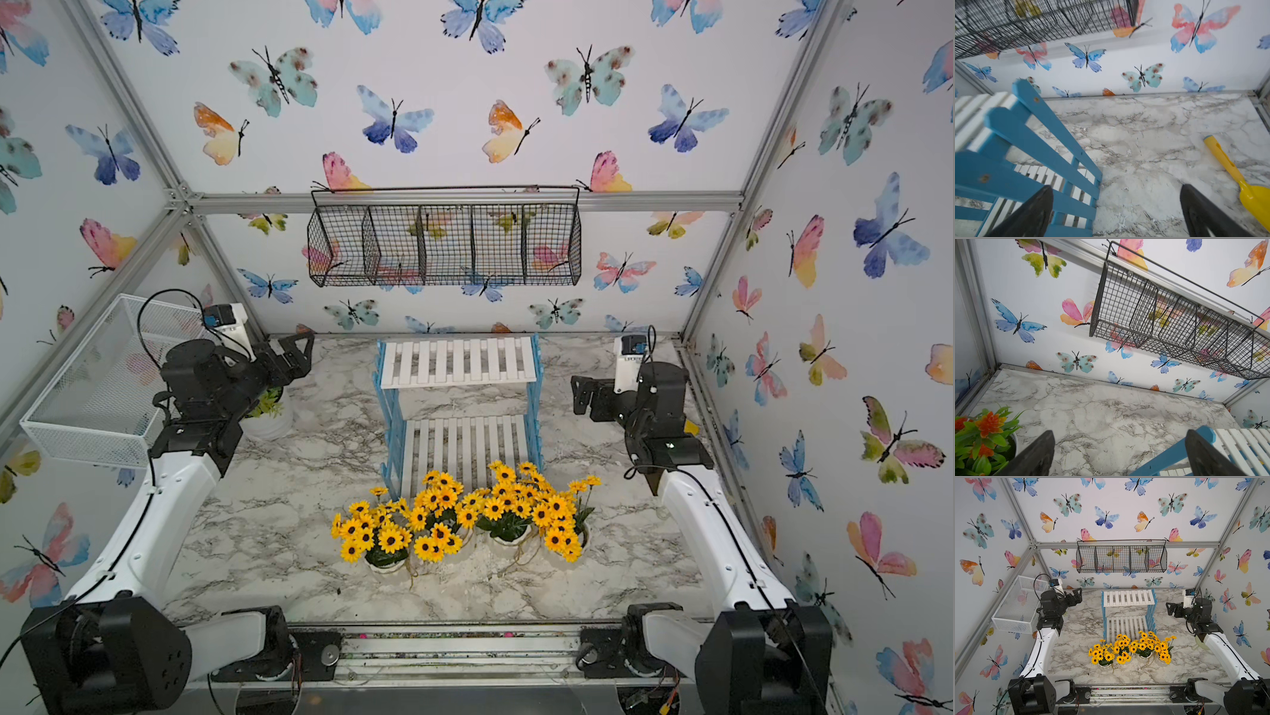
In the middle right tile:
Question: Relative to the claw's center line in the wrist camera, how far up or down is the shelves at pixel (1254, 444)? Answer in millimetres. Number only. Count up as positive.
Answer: -128

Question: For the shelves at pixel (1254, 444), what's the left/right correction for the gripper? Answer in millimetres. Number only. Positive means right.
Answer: +227

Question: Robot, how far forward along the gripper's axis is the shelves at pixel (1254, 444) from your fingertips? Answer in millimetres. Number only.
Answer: 74

